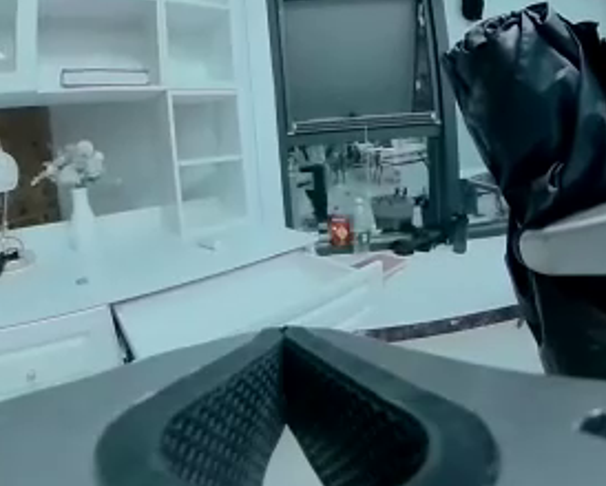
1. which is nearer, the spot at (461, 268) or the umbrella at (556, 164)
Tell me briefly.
The umbrella at (556, 164) is the nearer one.
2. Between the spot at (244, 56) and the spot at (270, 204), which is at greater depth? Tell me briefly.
The spot at (270, 204) is the more distant one.
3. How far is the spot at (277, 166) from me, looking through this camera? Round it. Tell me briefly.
It's roughly 140 cm from the lens.
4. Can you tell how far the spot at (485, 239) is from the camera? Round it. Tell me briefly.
Looks like 185 cm.
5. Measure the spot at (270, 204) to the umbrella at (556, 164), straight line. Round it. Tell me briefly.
approx 132 cm
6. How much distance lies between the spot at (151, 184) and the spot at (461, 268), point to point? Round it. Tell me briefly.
They're about 158 cm apart.
